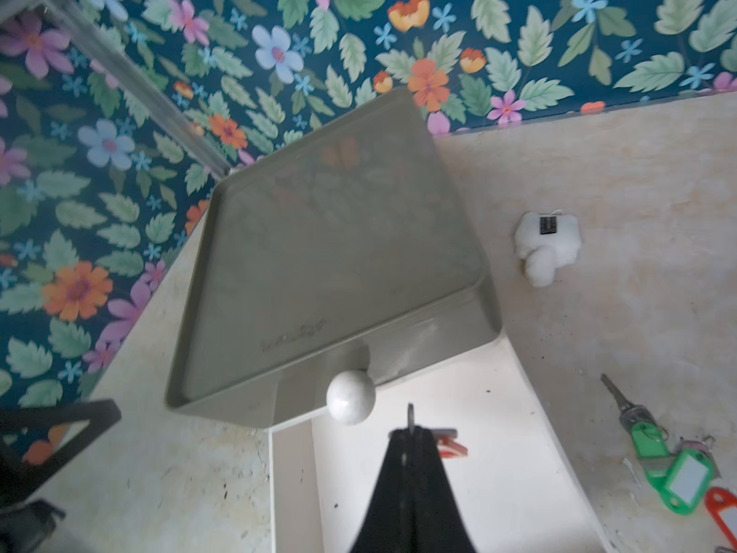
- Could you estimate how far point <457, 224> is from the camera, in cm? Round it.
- approximately 17 cm
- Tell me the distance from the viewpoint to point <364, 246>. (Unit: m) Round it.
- approximately 0.19 m
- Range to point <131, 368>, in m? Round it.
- approximately 0.60 m
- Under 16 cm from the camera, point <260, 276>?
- no
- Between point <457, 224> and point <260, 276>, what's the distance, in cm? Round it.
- approximately 14 cm
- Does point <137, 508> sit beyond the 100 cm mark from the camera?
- no
